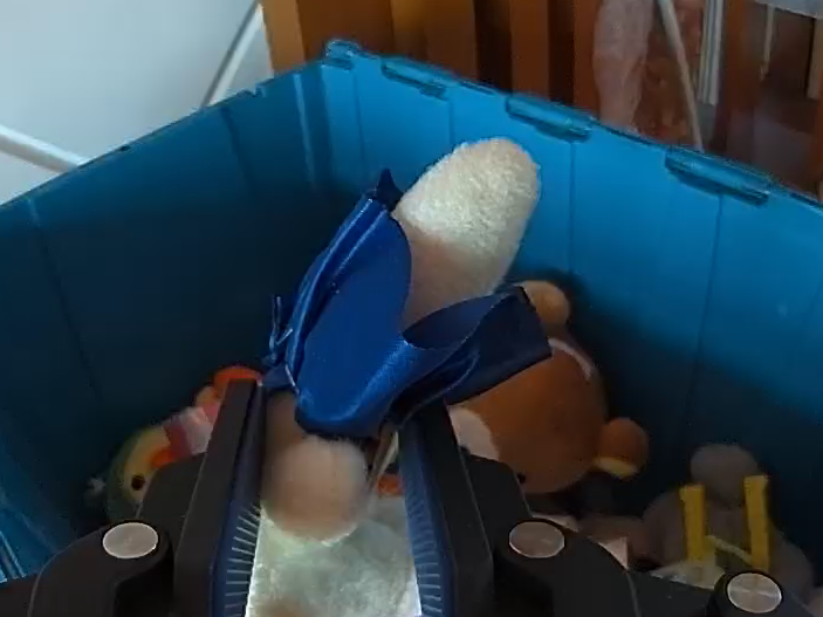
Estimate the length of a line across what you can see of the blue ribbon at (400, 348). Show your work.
Actual size: about 3.0 cm
Opposite edges: (309, 269), (460, 401)
Size in pixels = sqrt((460 - 309)^2 + (401 - 269)^2) = 201 px
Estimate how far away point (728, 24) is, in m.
1.209
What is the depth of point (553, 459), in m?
0.431
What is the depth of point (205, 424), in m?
0.460
